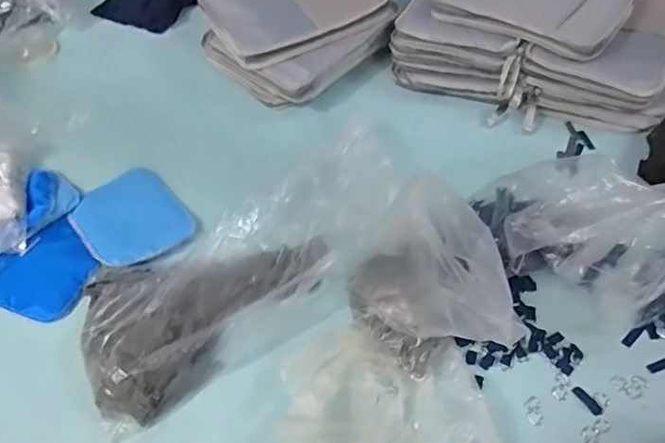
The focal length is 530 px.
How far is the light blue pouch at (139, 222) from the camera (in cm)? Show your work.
Edges: (84, 245), (175, 195)
Real span: about 16.4 cm
Span in the image = sqrt((175 - 84)^2 + (245 - 195)^2) = 104 px
Depth = focal length * real span / span in the image = 530 * 16.4 / 104 = 83.6 cm
